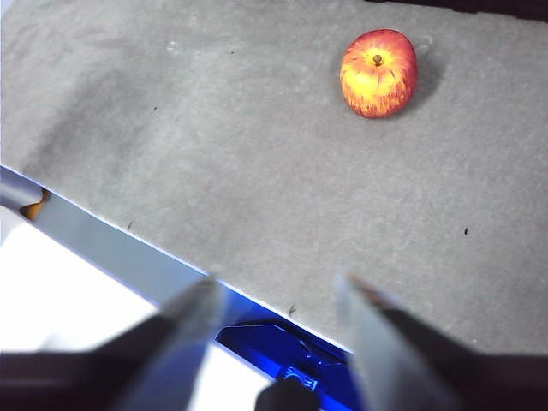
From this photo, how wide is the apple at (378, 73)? 6.7 centimeters
